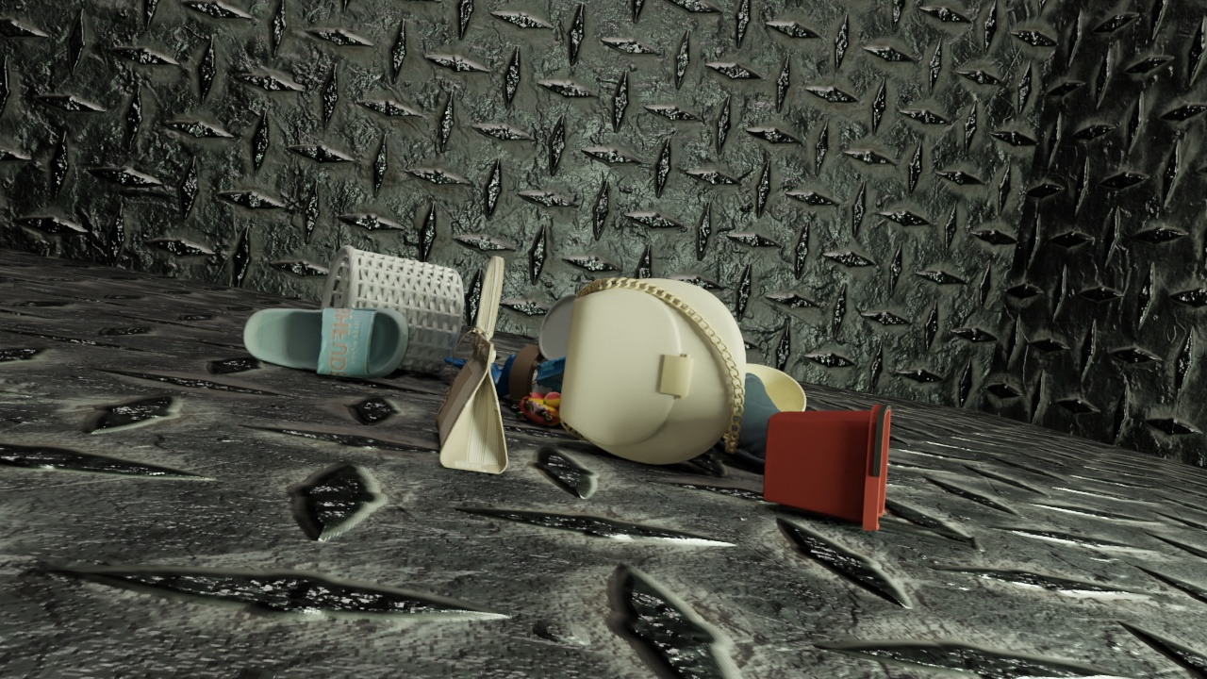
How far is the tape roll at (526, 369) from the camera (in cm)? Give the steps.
Opposite edges: (530, 344), (516, 403)
Real size ≈ 8.8 cm
Size in the image = sqrt((530 - 516)^2 + (403 - 344)^2) = 61 px
Focal length ≈ 870 px
Depth = focal length * real size / size in the image = 870 * 8.8 / 61 = 125.5 cm
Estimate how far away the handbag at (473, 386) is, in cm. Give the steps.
Opposite edges: (492, 256), (497, 474)
Real size ≈ 21.7 cm
Size in the image = sqrt((497 - 492)^2 + (474 - 256)^2) = 218 px
Depth = focal length * real size / size in the image = 870 * 21.7 / 218 = 86.6 cm
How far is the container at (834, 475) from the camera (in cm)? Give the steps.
Opposite edges: (763, 467), (888, 467)
Real size ≈ 12.5 cm
Size in the image = 888 - 763 = 125 px
Depth = focal length * real size / size in the image = 870 * 12.5 / 125 = 87.0 cm
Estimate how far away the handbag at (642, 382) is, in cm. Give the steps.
Opposite edges: (654, 278), (654, 464)
Real size ≈ 21.8 cm
Size in the image = 464 - 278 = 186 px
Depth = focal length * real size / size in the image = 870 * 21.8 / 186 = 102.0 cm
